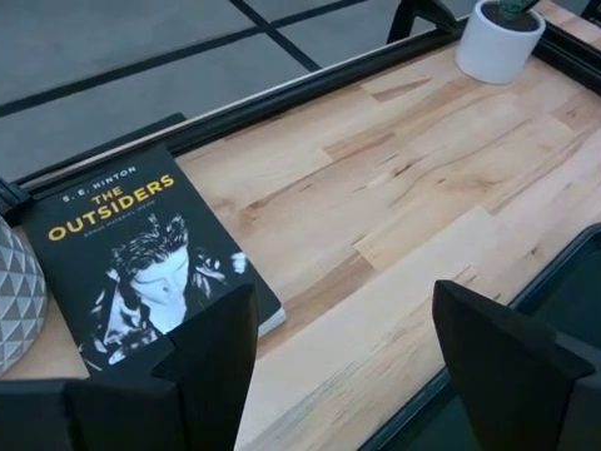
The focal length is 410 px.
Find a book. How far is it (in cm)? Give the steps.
Location: (142, 257)
Endpoints: (60, 307), (224, 229)
Size in the image = sqrt((224 - 60)**2 + (307 - 229)**2) = 182 px
Actual size ~ 14.4 cm
Depth = focal length * actual size / size in the image = 410 * 14.4 / 182 = 32.4 cm
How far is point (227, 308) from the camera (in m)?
0.087
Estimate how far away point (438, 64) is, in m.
0.603
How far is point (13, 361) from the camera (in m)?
0.296
